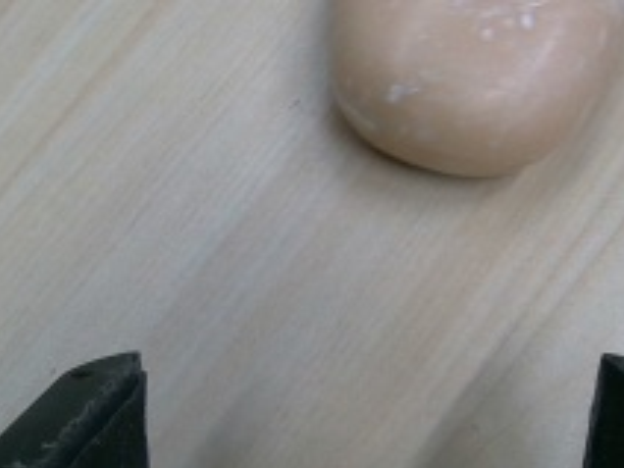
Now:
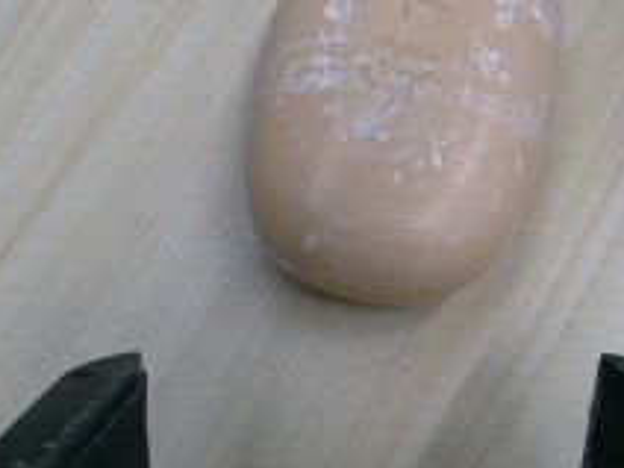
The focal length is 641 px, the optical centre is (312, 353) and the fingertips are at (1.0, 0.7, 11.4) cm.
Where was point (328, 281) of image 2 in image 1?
[406, 138]
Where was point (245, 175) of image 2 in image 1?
[328, 37]
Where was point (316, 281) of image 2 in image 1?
[393, 140]
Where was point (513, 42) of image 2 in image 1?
out of view
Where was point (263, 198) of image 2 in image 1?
[350, 51]
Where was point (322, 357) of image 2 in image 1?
[387, 225]
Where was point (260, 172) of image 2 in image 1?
[349, 25]
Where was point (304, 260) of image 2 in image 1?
[386, 113]
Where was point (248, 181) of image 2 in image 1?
[333, 39]
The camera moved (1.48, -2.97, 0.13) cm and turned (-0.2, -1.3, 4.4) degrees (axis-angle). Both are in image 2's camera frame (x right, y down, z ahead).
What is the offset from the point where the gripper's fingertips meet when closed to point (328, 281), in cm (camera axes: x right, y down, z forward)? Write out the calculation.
Same point in image 1: (406, 138)
Lens distortion: small
Without the rotation = (406, 138) rotated by (0.2, 1.3, -4.4) degrees = (404, 128)
Shift in y = 128 - 281 = -153 px
Pixels from centre = 128 - 353 = -225 px
Depth = (focal length * move down - pixels from centre * move ahead) / shift = (641 * (-2.97) - (-225) * 0.13) / (-153) = (-1903.77 - (-29.25)) / (-153) = -1874.52 / (-153) = 12.3 cm
Right of the camera = (x - centre x) * depth / focal length = (328 - 312) * 12.3 / 641 = 0.3 cm
Down from the camera = (y - centre y) * depth / focal length = (281 - 353) * 12.3 / 641 = -1.4 cm
From the fingertips = (right, down, depth) - fingertips = (0.3, -1.4, 12.3) - (1.0, 0.7, 11.4) = (-0.7, -2.1, 0.9) cm
Is that point where the fingertips would close? maybe
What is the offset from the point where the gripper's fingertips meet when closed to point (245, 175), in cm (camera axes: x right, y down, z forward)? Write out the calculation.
Same point in image 1: (328, 37)
Lens distortion: small
Without the rotation = (328, 37) rotated by (0.2, 1.3, -4.4) degrees = (318, 33)
Shift in y = 33 - 175 = -142 px
Pixels from centre = 33 - 353 = -320 px
Depth = (focal length * move down - pixels from centre * move ahead) / shift = (641 * (-2.97) - (-320) * 0.13) / (-142) = (-1903.77 - (-41.6)) / (-142) = -1862.17 / (-142) = 13.1 cm
Right of the camera = (x - centre x) * depth / focal length = (245 - 312) * 13.1 / 641 = -1.4 cm
Down from the camera = (y - centre y) * depth / focal length = (175 - 353) * 13.1 / 641 = -3.6 cm
From the fingertips = (right, down, depth) - fingertips = (-1.4, -3.6, 13.1) - (1.0, 0.7, 11.4) = (-2.4, -4.3, 1.7) cm
Is that point where the fingertips would close? no
